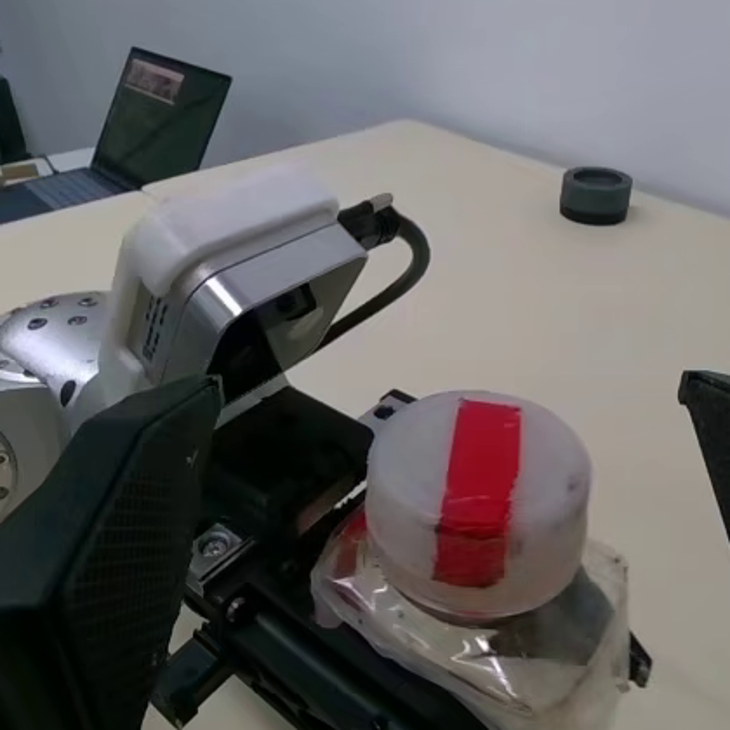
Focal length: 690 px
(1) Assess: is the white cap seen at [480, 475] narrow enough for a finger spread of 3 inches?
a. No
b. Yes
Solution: b. Yes
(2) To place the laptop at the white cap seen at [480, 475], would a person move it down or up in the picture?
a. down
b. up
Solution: a. down
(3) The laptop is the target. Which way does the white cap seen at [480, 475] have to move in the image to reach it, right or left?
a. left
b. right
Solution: a. left
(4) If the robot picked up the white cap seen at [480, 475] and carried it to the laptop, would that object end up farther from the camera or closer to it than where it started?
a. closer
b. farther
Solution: b. farther
